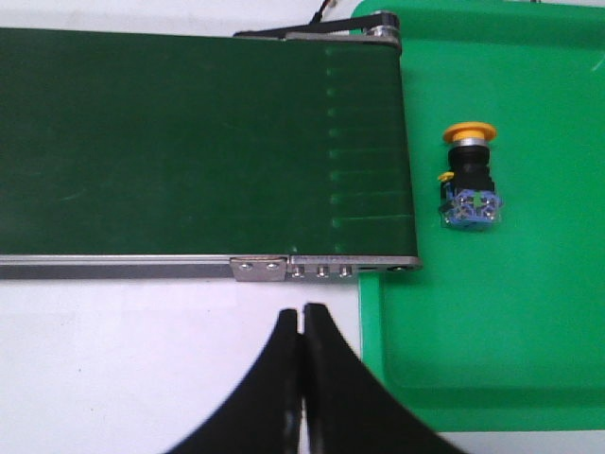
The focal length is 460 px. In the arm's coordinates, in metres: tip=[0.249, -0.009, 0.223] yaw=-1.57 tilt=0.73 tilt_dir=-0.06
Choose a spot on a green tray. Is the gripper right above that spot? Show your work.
Green tray: pixel (486, 340)
Where the gripper would land: (295, 376)
Error right in the image ~ 0.132 m
Error up in the image ~ 0.023 m
Image right, in the arm's axes = (cos(yaw), sin(yaw)) = (cos(-1.57), sin(-1.57)) = (0.001, -1.000)
Image up, in the arm's axes = (-sin(yaw), cos(yaw)) = (1.000, 0.001)
Move = error right * image right + error up * image up = 0.132 * (0.001, -1.000) + 0.023 * (1.000, 0.001) = (0.023, -0.132) m
Goal = tip + move = (0.249, -0.009) + (0.023, -0.132) = (0.272, -0.141) m
Distance to move = sqrt(0.023**2 + (-0.132)**2) = 0.134 m
Lined up (within 0.02 m)? 0.134 >= 0.02, so no
